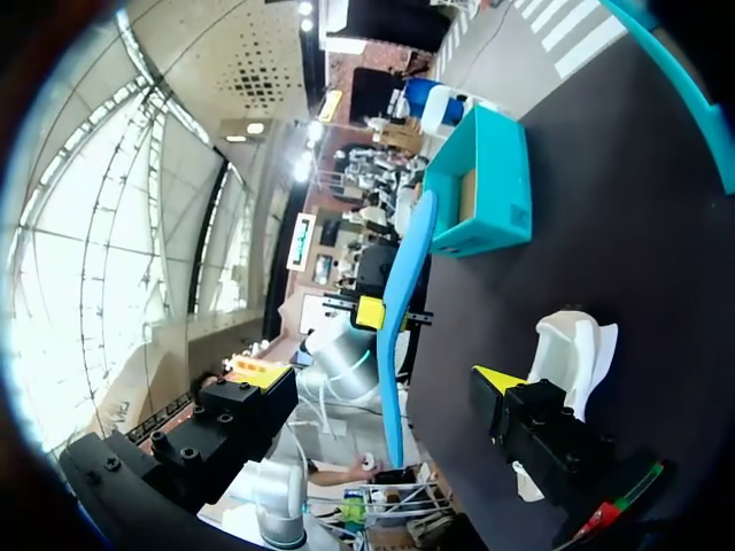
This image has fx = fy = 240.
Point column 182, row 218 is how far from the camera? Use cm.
roughly 377.8 centimeters
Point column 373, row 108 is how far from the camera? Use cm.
roughly 505.7 centimeters
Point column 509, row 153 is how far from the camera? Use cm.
roughly 40.7 centimeters
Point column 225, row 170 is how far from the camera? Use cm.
roughly 484.8 centimeters
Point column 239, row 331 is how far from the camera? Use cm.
roughly 606.3 centimeters
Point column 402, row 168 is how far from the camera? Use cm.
roughly 426.5 centimeters
